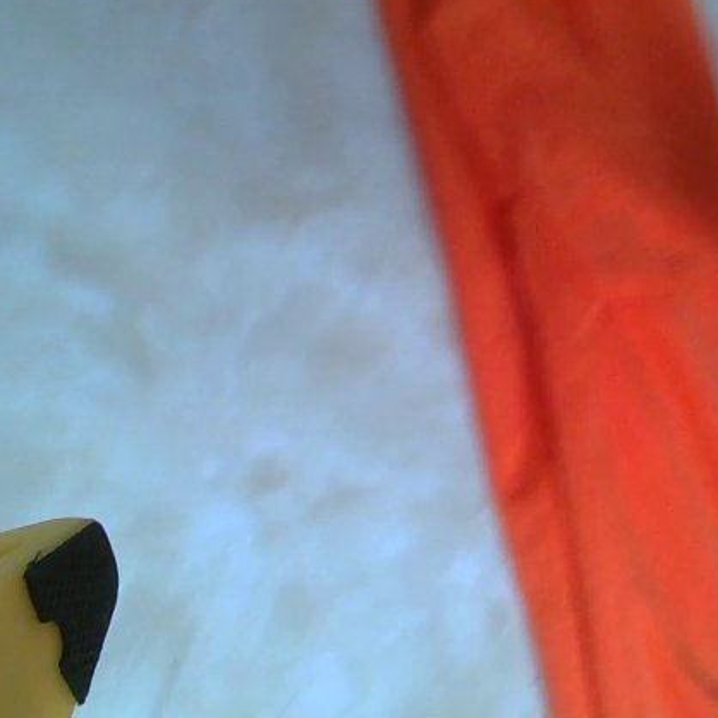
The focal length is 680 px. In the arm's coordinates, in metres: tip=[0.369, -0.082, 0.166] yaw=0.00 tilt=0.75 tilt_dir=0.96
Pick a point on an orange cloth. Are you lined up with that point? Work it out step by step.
Orange cloth: pixel (547, 38)
Going straight down, the gripper lands at: (233, 467)
Offset right in the image ≈ 0.115 m
Offset up in the image ≈ 0.173 m
Image right, in the arm's axes = (cos(yaw), sin(yaw)) = (cos(0.00), sin(0.00)) = (1.000, 0.000)
Image up, in the arm's axes = (-sin(yaw), cos(yaw)) = (0.000, 1.000)
Move = offset right × image right + offset up × image up = 0.115 × (1.000, 0.000) + 0.173 × (0.000, 1.000) = (0.115, 0.173) m
Goal = tip + move = (0.369, -0.082) + (0.115, 0.173) = (0.484, 0.091) m
Distance to move = √(0.115² + 0.173²) = 0.208 m
Lined up (within 0.02 m)? 0.208 ≥ 0.02, so no
